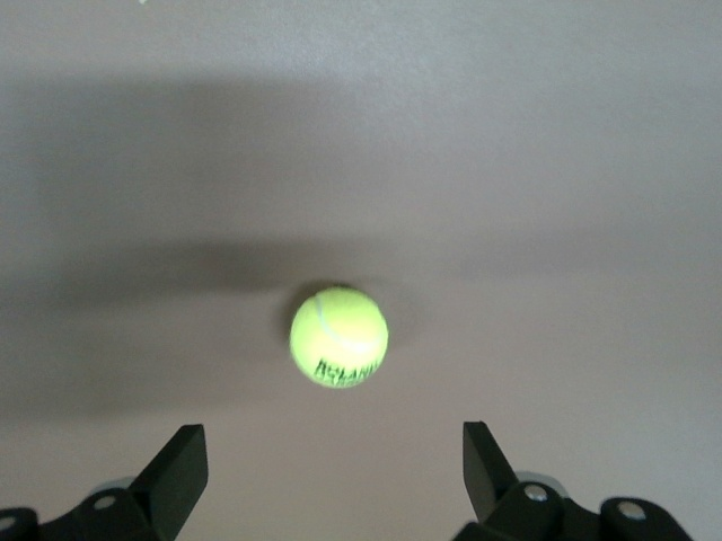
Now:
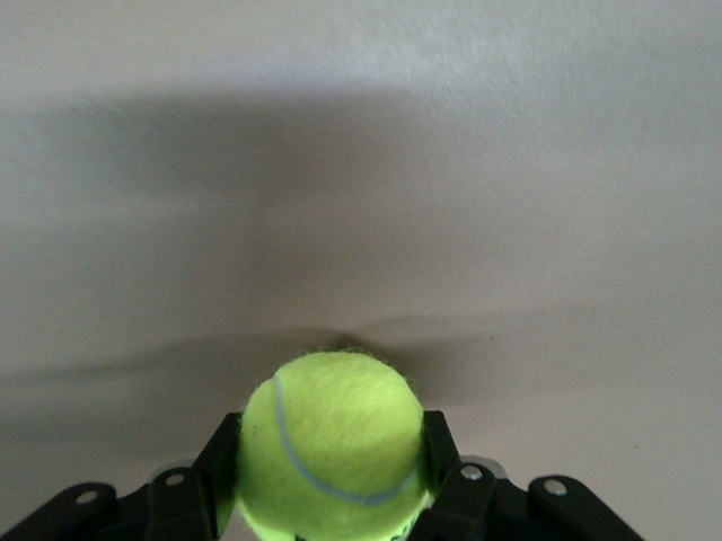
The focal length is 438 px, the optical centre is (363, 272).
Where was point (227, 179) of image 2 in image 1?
[297, 197]
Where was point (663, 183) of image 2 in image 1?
[505, 213]
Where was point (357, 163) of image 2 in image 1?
[361, 194]
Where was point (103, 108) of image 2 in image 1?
[241, 160]
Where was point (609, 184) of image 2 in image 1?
[480, 211]
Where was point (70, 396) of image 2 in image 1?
[193, 307]
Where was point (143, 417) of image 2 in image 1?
[232, 321]
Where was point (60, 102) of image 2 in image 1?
[220, 155]
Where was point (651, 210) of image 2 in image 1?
[499, 225]
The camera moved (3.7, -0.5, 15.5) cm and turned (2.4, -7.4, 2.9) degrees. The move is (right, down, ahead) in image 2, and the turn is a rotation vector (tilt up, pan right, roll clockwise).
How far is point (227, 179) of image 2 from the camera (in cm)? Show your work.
Match in image 1: (297, 197)
Lens distortion: small
Without the rotation = (297, 197) rotated by (-2.4, 7.4, -2.9) degrees = (351, 218)
Disparity in x = 351 - 227 = 124 px
Pixels from centre = 351 - 363 = -12 px
Depth = (focal length * move right - pixels from centre * move ahead) / disparity = (438 * 3.7 - (-12) * 15.5) / 124 = (1620.6 - (-186)) / 124 = 1806.6 / 124 = 14.6 cm
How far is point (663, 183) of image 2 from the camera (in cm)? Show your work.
Match in image 1: (505, 213)
Lens distortion: small
Without the rotation = (505, 213) rotated by (-2.4, 7.4, -2.9) degrees = (567, 220)
Disparity in x = 567 - 663 = -96 px
Pixels from centre = 567 - 363 = 204 px
Depth = (focal length * move right - pixels from centre * move ahead) / disparity = (438 * 3.7 - 204 * 15.5) / (-96) = (1620.6 - 3162) / (-96) = -1541.4 / (-96) = 16.1 cm
